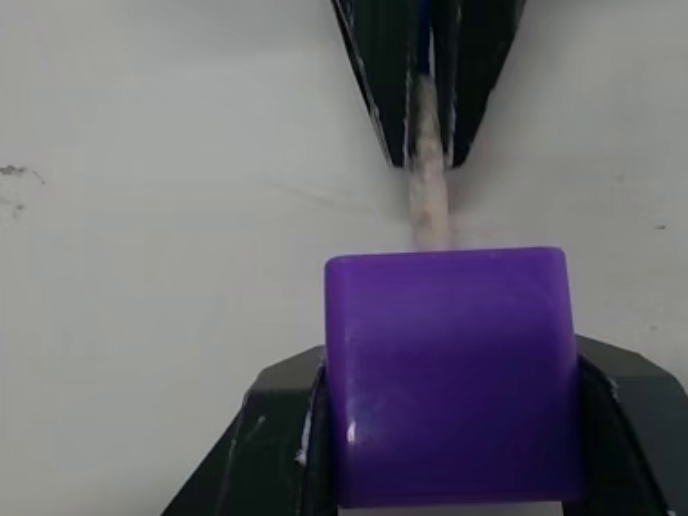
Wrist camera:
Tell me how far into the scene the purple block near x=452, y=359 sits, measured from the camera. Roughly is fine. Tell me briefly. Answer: In this image, the depth of the purple block near x=452, y=359 is roughly 8 centimetres.
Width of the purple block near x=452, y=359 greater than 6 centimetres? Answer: no
